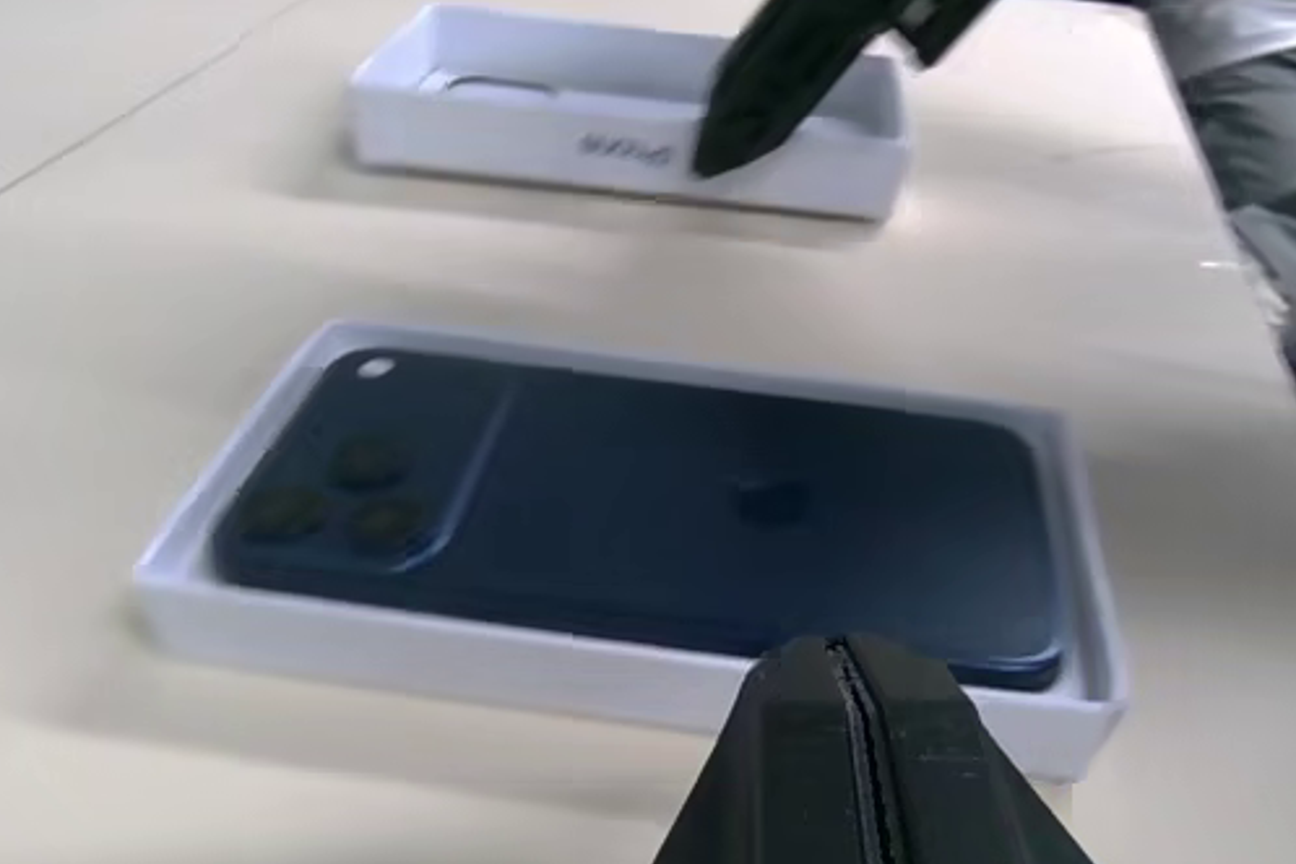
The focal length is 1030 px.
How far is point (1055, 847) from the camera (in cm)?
6.8
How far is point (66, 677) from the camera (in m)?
0.18
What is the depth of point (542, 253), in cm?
29.9
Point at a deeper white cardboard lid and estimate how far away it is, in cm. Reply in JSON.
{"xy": [506, 126], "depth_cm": 32.1}
